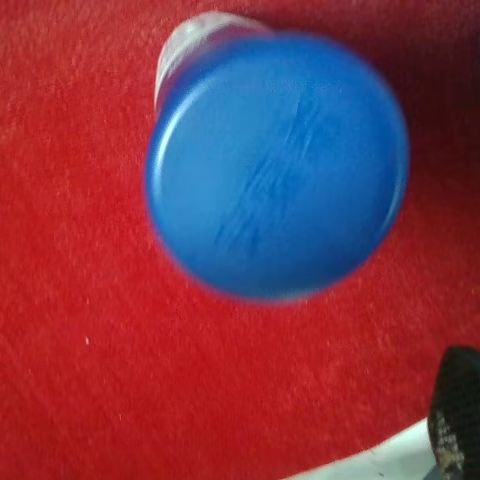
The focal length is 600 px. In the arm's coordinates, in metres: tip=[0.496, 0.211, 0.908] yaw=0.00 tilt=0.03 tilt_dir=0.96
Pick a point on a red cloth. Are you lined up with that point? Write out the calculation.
Red cloth: pixel (7, 260)
Spot straight below the gripper: (170, 166)
Error right in the image ≈ -0.084 m
Error up in the image ≈ -0.048 m
Image right, in the arm's axes = (cos(yaw), sin(yaw)) = (cos(0.00), sin(0.00)) = (1.000, 0.000)
Image up, in the arm's axes = (-sin(yaw), cos(yaw)) = (0.000, 1.000)
Move = error right * image right + error up * image up = -0.084 * (1.000, 0.000) + (-0.048) * (0.000, 1.000) = (-0.084, -0.048) m
New position = tip + move = (0.496, 0.211) + (-0.084, -0.048) = (0.412, 0.163) m
Length of the move = sqrt((-0.084)^2 + (-0.048)^2) = 0.097 m
Lined up (within 0.02 m)? 0.097 >= 0.02, so no
